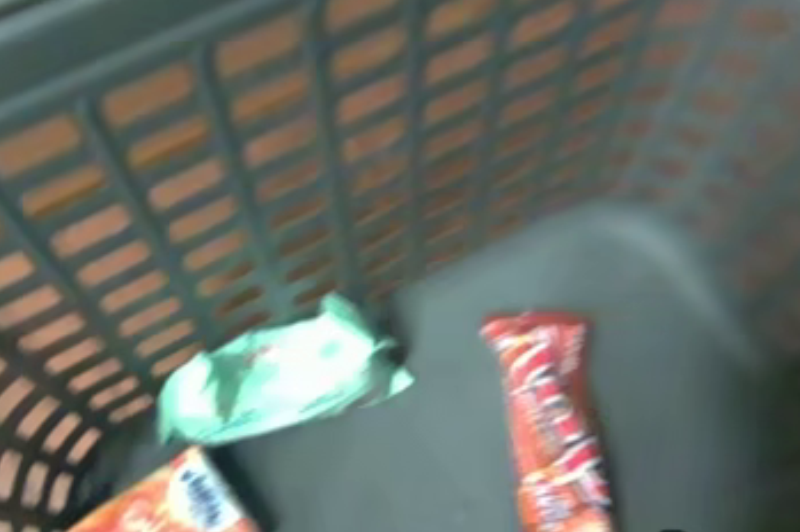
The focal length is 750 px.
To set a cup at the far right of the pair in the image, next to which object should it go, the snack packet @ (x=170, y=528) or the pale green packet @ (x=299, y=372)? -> the pale green packet
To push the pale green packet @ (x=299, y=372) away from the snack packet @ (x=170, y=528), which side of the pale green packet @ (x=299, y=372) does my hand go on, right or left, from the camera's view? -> left
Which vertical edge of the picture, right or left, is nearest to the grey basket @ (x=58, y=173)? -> left
